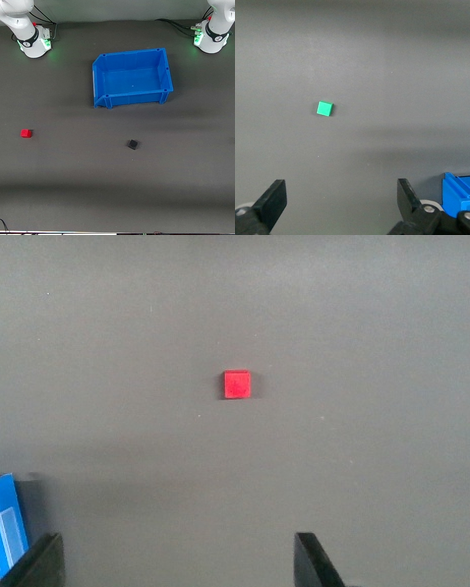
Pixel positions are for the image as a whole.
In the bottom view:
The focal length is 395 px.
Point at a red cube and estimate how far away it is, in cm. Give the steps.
Position in the image: (237, 383)
Endpoints: (237, 370), (237, 398)
Apparent size = 398 - 370 = 28 px
Real size ≈ 4.2 cm
Distance from the camera = focal length · real size / apparent size = 395 · 4.2 / 28 = 59.2 cm
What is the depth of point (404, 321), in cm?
57.2
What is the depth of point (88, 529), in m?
0.66
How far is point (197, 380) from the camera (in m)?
0.60
